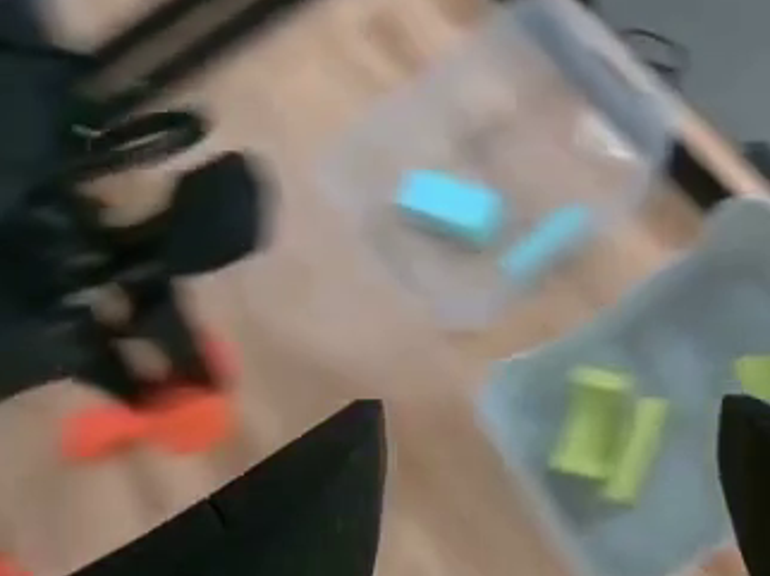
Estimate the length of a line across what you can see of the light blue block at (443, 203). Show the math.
Physical size ≈ 6.8 cm
Endpoints: (400, 189), (498, 221)
Apparent size = √((498 - 400)² + (221 - 189)²) = 103 px
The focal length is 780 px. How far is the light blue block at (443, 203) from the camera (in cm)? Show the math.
Depth = focal length · physical size / apparent size = 780 · 6.8 / 103 = 51.5 cm
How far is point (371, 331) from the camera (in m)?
0.521
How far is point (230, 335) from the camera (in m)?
0.537
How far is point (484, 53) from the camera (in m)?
0.587
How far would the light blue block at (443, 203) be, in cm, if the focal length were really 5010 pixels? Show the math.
Depth = focal length · physical size / apparent size = 5010 · 6.8 / 103 = 330.8 cm
